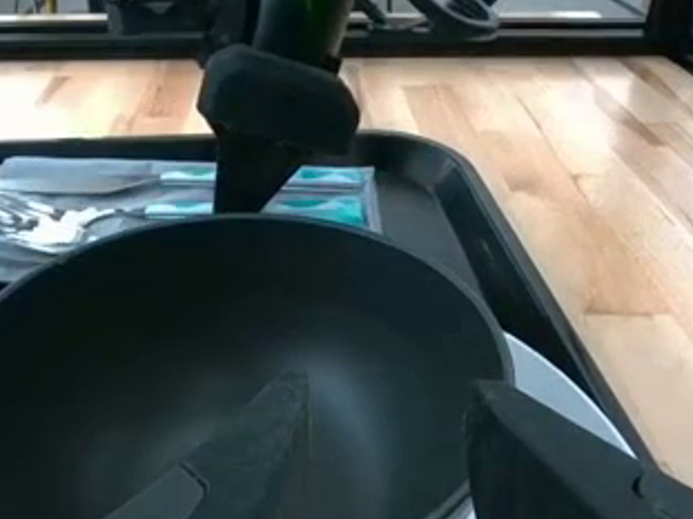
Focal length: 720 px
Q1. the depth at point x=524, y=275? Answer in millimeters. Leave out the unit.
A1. 338

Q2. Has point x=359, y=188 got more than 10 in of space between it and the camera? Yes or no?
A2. Yes

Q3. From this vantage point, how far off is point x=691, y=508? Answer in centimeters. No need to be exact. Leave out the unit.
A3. 7

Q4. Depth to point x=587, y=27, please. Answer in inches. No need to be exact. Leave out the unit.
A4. 29

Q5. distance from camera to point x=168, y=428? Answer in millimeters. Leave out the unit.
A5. 250

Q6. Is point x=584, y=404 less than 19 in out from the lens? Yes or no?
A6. Yes

